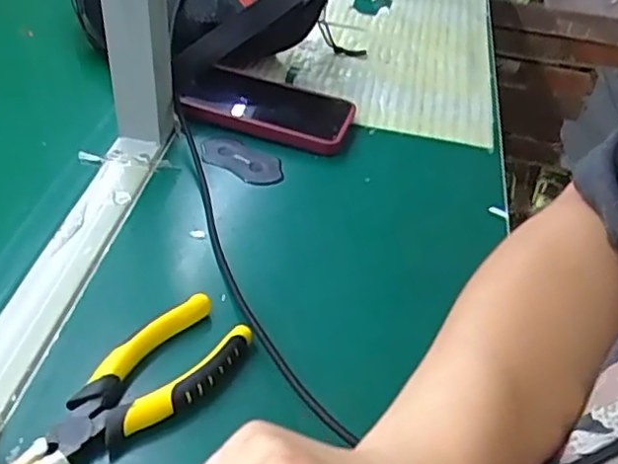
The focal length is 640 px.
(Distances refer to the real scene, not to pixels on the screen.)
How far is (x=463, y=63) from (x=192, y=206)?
1.257 feet

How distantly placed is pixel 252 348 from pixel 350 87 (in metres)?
0.346

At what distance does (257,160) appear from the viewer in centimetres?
56.3

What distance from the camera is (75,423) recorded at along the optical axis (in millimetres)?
348

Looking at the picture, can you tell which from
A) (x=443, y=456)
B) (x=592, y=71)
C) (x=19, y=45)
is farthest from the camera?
(x=592, y=71)

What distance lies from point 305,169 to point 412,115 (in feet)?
0.468

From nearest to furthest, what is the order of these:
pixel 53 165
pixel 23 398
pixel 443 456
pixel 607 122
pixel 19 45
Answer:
pixel 443 456 → pixel 23 398 → pixel 19 45 → pixel 53 165 → pixel 607 122

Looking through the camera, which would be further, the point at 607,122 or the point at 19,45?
the point at 607,122

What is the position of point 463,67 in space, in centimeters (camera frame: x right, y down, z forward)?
(17.0, -18.2, 73.3)

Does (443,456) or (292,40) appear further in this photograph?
(292,40)

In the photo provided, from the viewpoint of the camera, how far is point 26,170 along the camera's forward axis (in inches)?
29.05

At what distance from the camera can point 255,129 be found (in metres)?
0.582

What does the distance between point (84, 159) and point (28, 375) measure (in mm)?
223

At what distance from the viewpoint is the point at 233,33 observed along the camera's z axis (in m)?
0.582

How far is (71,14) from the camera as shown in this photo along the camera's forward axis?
679 mm

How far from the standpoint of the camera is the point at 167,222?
50.2cm

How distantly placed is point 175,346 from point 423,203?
0.818 ft

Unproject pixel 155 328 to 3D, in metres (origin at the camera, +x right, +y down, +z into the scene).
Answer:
(-0.097, 0.061, 0.401)

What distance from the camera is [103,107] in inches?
28.64

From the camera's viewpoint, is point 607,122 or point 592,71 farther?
point 607,122

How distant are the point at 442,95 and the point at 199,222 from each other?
0.311 m

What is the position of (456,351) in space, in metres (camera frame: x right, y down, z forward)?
(0.066, 0.054, 0.293)

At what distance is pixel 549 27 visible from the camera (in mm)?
1125
